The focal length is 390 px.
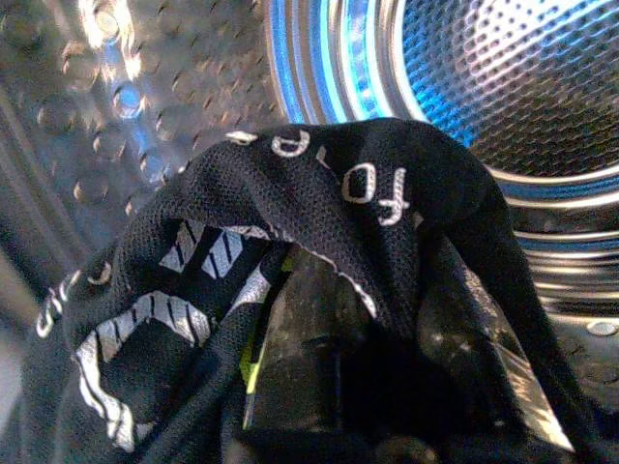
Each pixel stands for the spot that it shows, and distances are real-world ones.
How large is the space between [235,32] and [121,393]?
1.481 ft

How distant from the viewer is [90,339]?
0.07 meters

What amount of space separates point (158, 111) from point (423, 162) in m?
0.37

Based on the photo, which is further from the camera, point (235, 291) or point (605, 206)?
point (605, 206)

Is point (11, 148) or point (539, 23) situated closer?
point (11, 148)

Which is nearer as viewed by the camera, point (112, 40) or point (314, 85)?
point (112, 40)

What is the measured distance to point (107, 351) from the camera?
7.2cm

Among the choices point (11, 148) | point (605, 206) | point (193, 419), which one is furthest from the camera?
point (605, 206)

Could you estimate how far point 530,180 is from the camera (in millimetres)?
459

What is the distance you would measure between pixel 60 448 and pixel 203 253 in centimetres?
4.5

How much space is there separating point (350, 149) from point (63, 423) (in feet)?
0.25

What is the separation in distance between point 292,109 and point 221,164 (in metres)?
0.46

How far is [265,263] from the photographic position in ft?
0.25

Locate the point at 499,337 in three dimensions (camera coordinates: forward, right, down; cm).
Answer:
(6.1, 3.0, 1.8)

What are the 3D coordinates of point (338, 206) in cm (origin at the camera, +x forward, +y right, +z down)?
(6.4, 0.5, -0.3)

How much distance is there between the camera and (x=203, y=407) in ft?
0.23

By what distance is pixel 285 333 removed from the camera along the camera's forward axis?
0.199 feet

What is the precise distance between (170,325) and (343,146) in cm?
4.7

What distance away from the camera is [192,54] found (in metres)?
0.41

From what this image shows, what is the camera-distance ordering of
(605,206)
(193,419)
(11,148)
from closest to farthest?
(193,419), (11,148), (605,206)

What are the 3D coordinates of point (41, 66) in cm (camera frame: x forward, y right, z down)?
(29.0, -20.2, -12.0)

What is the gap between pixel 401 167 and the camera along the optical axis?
0.07 meters

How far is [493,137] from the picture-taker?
18.12 inches
